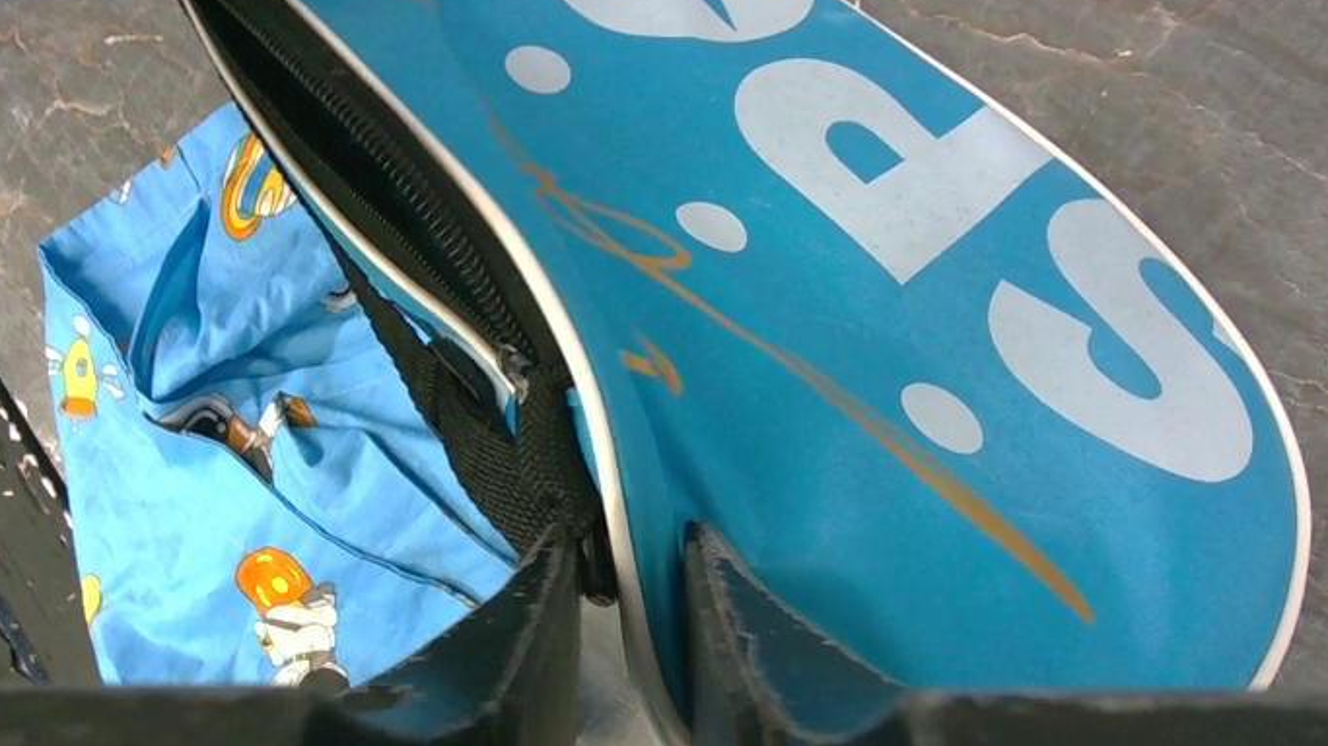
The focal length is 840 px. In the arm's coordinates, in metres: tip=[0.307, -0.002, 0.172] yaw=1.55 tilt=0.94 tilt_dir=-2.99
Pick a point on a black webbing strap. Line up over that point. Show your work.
Black webbing strap: pixel (533, 455)
Spot straight below the gripper: (632, 534)
Offset right in the image: about -0.013 m
Offset up in the image: about 0.014 m
Image right, in the arm's axes = (cos(yaw), sin(yaw)) = (cos(1.55), sin(1.55)) = (0.021, 1.000)
Image up, in the arm's axes = (-sin(yaw), cos(yaw)) = (-1.000, 0.021)
Move = offset right * image right + offset up * image up = -0.013 * (0.021, 1.000) + 0.014 * (-1.000, 0.021) = (-0.014, -0.013) m
New position = tip + move = (0.307, -0.002) + (-0.014, -0.013) = (0.293, -0.015) m
Length of the move = sqrt((-0.014)^2 + (-0.013)^2) = 0.019 m
Already lined up (within 0.02 m)? 0.019 < 0.02, so yes
